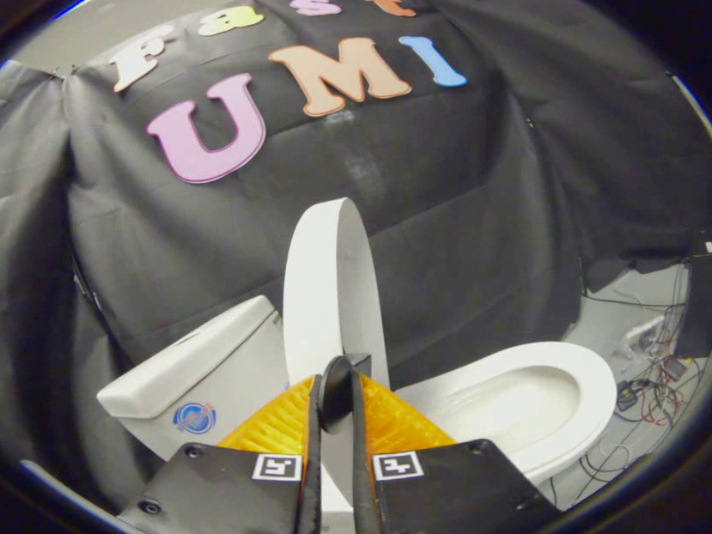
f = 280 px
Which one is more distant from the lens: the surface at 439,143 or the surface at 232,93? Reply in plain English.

The surface at 439,143 is deeper.

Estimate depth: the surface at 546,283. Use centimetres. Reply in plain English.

It's roughly 84.7 centimetres from the lens.

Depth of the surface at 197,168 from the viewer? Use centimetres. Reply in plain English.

About 56.3 centimetres.

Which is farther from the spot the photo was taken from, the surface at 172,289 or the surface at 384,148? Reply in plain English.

The surface at 384,148, by depth.

